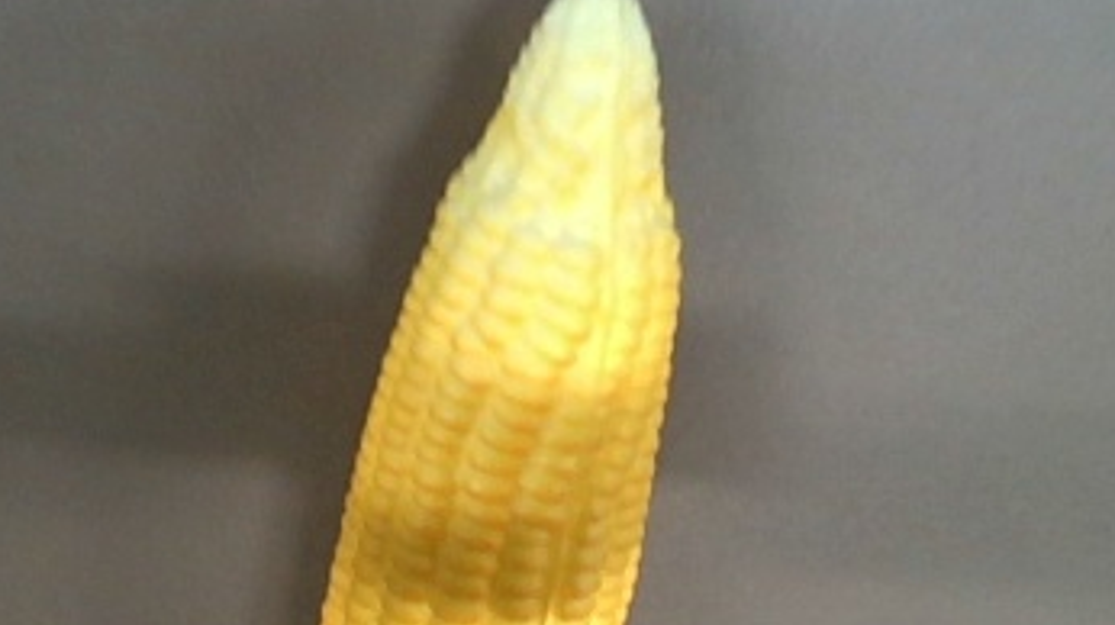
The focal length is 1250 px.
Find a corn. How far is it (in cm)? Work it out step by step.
Position in the image: (491, 546)
Edge pixels: (358, 462), (642, 523)
Size in pixels = sqrt((642 - 358)^2 + (523 - 462)^2) = 290 px
Physical size ≈ 4.3 cm
Depth = focal length * physical size / size in pixels = 1250 * 4.3 / 290 = 18.5 cm
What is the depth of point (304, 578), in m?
0.23
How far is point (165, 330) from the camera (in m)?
0.21
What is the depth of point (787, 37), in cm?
18.8
